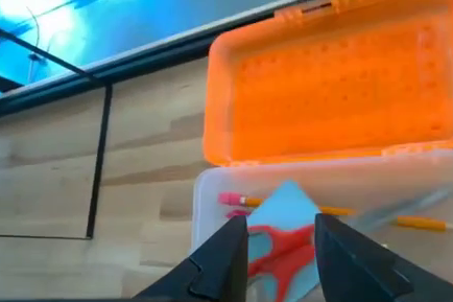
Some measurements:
[INFO] fingertip-to-pencil at (230, 199) lateral offset: left by 3cm
[INFO] the pencil at (230, 199) distance from lens: 31cm
